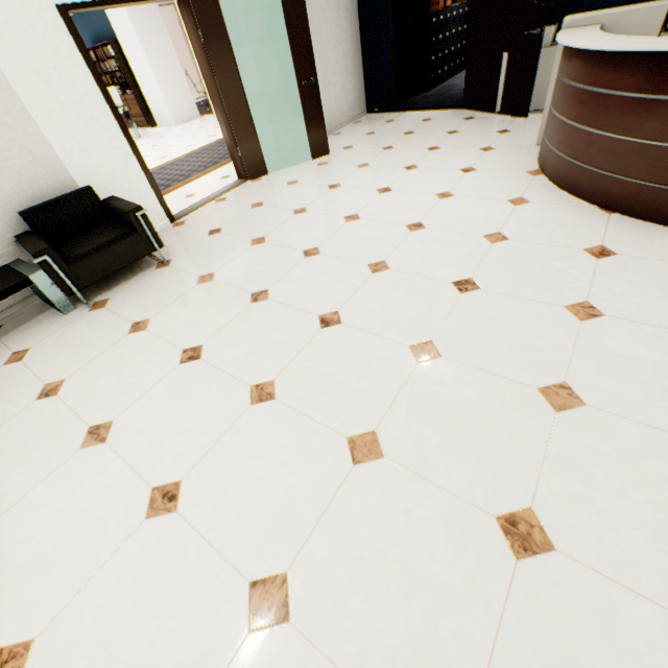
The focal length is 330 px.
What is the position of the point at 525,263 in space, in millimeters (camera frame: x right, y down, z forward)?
(1491, -548, 2600)

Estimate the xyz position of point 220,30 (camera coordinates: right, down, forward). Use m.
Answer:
(-1.39, -3.73, 4.11)

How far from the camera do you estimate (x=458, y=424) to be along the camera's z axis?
68.3 inches

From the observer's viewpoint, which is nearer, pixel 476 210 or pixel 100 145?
pixel 476 210

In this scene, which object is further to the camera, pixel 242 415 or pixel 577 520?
pixel 242 415

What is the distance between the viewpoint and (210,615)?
1.33 meters

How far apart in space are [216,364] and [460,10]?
34.1ft

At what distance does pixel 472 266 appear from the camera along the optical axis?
2686mm

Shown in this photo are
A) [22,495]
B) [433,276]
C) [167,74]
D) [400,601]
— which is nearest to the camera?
[400,601]

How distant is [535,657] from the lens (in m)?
1.10

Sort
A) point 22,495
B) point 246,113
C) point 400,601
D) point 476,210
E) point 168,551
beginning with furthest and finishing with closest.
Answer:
1. point 246,113
2. point 476,210
3. point 22,495
4. point 168,551
5. point 400,601

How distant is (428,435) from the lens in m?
1.72

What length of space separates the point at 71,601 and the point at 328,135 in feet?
23.4

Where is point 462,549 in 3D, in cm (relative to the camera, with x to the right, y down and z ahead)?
(52, 87, 135)

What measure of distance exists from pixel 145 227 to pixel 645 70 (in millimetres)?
4274

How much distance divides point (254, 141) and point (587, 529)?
18.3 feet

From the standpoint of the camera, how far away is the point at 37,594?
1490 mm

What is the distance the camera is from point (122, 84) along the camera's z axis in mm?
10523

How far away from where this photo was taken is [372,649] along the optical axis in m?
1.18

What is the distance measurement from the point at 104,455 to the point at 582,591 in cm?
238

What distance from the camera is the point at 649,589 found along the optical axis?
117 cm

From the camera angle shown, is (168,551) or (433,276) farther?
(433,276)

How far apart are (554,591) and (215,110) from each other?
19.5 feet
